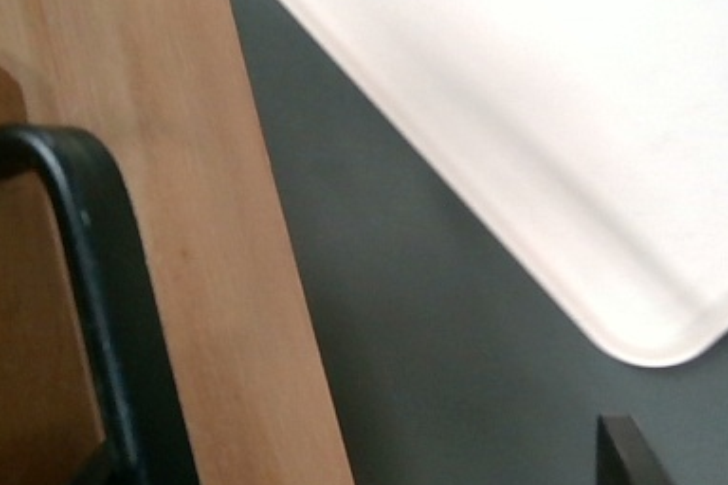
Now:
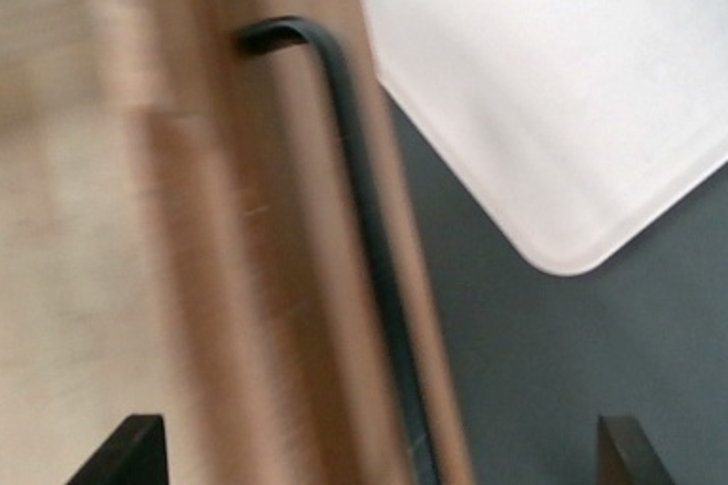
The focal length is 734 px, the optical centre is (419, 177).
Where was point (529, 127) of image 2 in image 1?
[594, 177]
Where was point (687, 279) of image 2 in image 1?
out of view
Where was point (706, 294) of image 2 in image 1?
out of view
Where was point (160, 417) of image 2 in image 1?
on the gripper
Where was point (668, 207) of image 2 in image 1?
out of view
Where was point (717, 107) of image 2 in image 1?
out of view
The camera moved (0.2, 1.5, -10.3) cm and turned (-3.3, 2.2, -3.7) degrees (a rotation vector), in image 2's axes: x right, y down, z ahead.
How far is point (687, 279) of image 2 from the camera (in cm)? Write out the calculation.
Same point in image 1: out of view, so can't triangulate
Estimated depth ≈ 43.2 cm
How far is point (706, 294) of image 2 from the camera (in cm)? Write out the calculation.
Same point in image 1: out of view, so can't triangulate
Estimated depth ≈ 42.8 cm
